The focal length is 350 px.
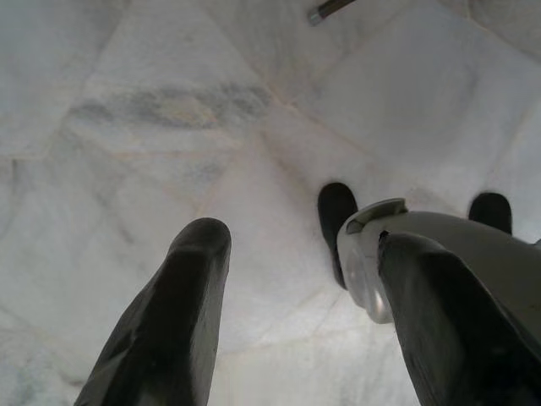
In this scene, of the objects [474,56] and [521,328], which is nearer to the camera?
[521,328]

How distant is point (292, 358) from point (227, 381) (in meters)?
0.135

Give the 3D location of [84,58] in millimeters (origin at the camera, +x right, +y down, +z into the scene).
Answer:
(-361, -274, 652)

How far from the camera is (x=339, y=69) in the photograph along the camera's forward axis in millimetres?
620

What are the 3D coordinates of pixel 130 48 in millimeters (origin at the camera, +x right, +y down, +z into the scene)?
(-268, -289, 644)

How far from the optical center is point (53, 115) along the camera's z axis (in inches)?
26.17

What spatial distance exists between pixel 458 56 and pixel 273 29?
1.099ft

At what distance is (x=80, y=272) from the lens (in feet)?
2.235

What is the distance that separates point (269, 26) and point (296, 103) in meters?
0.148

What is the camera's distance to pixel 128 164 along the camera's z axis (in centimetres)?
66.0

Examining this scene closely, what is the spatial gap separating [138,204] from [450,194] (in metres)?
0.585

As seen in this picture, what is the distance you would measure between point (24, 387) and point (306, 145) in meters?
0.750

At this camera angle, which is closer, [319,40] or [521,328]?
[521,328]

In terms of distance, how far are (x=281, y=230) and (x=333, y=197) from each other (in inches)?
4.51

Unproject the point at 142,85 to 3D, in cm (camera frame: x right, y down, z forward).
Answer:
(-24.7, -21.9, 64.7)

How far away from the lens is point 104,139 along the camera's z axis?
0.661 m

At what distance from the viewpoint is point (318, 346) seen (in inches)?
25.72

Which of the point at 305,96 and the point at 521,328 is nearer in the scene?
the point at 521,328

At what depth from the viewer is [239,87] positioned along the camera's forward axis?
0.634 metres

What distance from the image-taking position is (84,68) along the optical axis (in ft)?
2.145

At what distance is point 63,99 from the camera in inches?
26.03
